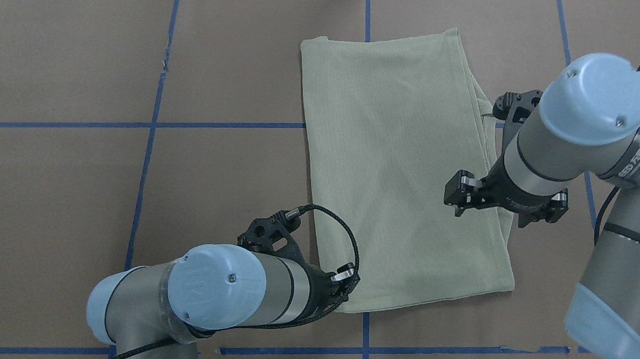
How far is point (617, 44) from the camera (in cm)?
97.4
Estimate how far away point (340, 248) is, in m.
0.771
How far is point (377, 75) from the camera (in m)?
0.931
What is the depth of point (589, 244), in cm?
82.3
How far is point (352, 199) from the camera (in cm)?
82.9
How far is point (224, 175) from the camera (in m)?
0.860
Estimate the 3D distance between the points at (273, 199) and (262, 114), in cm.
17.2
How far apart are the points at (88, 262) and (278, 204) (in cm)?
32.7
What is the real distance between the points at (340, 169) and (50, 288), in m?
0.518
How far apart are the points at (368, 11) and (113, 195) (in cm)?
60.5
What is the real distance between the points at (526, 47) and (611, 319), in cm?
69.5
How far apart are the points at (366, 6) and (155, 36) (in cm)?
43.5
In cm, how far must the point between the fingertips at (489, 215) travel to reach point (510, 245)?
16.4
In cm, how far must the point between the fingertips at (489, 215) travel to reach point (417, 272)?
17.1
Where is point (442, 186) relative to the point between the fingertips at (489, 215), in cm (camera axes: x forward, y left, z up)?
17.1, 4.5, 4.1
